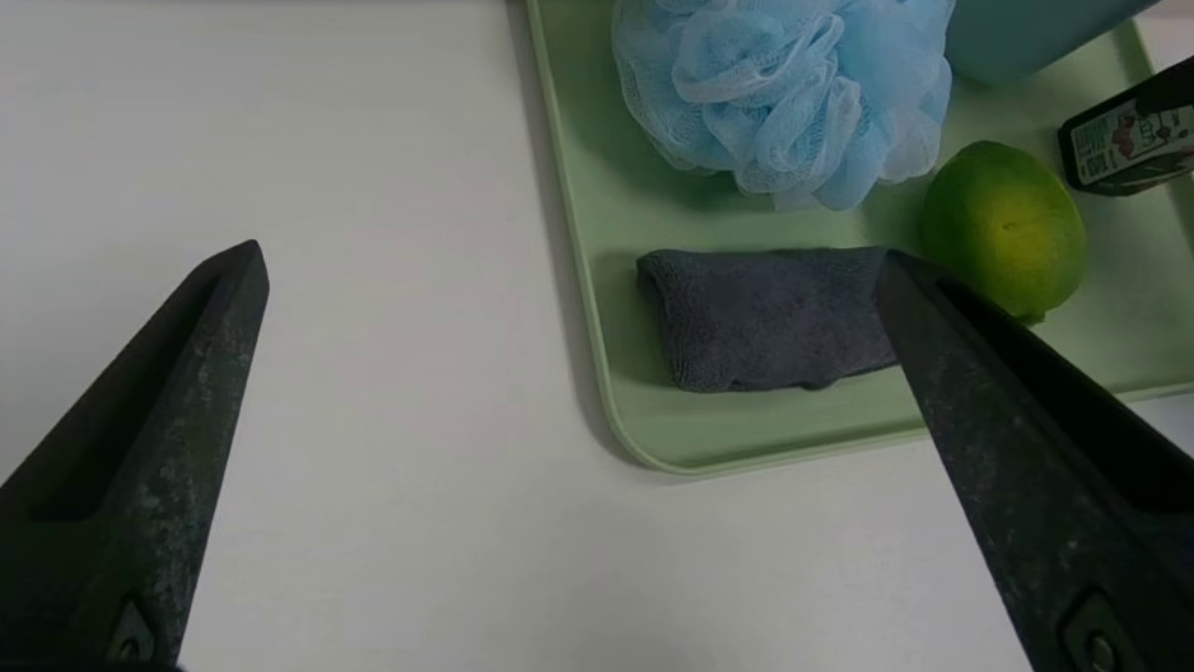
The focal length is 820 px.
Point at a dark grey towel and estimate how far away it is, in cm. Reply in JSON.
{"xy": [769, 317], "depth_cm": 30.9}
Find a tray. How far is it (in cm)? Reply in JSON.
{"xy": [1153, 330], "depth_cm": 43.0}
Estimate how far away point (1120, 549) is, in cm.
7.5
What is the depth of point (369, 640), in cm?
28.9
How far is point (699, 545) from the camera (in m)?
0.331
